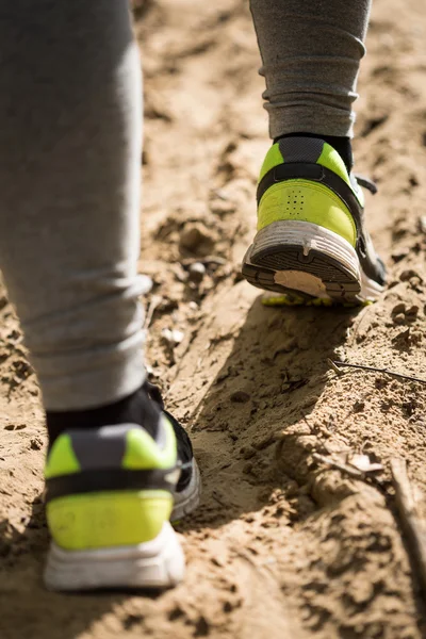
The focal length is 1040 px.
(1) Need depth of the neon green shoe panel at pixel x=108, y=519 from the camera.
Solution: The camera is 579 mm from the neon green shoe panel at pixel x=108, y=519.
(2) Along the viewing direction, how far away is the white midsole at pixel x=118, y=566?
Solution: I'd say 580 mm.
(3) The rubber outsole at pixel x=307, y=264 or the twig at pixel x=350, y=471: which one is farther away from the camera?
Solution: The rubber outsole, by depth.
